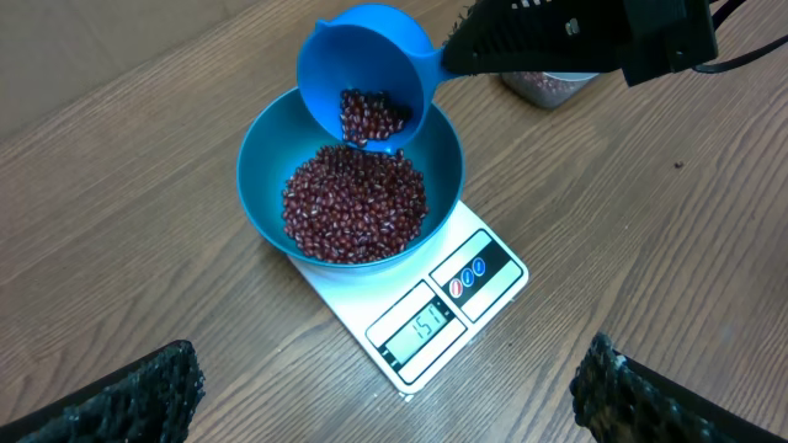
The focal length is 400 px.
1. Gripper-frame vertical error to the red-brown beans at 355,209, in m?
The gripper should go 0.062 m down.
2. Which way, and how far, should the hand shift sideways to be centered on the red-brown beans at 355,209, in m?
Something like 0.033 m to the left.
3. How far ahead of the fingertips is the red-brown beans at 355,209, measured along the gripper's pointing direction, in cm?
Roughly 22.7 cm ahead of the tips.
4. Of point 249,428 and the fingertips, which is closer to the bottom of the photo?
Point 249,428 is closer to the bottom edge than the fingertips.
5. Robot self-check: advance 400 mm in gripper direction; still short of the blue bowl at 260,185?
no
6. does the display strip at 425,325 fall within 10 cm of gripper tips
no
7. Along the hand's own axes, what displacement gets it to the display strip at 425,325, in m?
You'd move 0.024 m to the right, 0.148 m down and 0.187 m forward.
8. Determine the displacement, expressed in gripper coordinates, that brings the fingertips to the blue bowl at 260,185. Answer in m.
In the end effector's frame, the offset from the fingertips to the blue bowl at 260,185 is 0.107 m to the left, 0.040 m down and 0.225 m forward.
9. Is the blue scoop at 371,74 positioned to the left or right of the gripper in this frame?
Left, judging by the image.
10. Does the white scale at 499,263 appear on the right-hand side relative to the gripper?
yes
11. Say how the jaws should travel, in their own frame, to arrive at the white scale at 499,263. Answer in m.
In the end effector's own frame, reaching the white scale at 499,263 takes a move of 0.091 m to the right, 0.115 m down and 0.230 m forward.
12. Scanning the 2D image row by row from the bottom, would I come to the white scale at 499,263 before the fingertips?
No.
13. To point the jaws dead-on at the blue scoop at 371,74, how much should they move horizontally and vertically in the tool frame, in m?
The alignment correction needed for the blue scoop at 371,74 in gripper coordinates is 0.015 m to the left and 0.046 m up.
